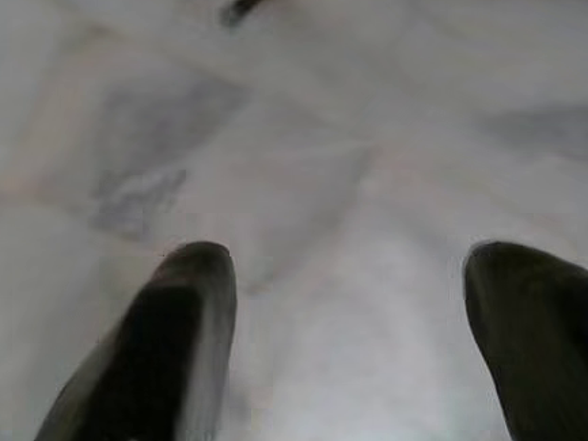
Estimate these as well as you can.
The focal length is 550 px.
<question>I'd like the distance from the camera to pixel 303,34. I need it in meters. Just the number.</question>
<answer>0.816</answer>
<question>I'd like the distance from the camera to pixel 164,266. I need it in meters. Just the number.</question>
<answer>0.082</answer>
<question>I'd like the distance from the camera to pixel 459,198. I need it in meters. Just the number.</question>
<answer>0.774</answer>
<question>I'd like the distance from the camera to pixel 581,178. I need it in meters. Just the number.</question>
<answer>0.794</answer>
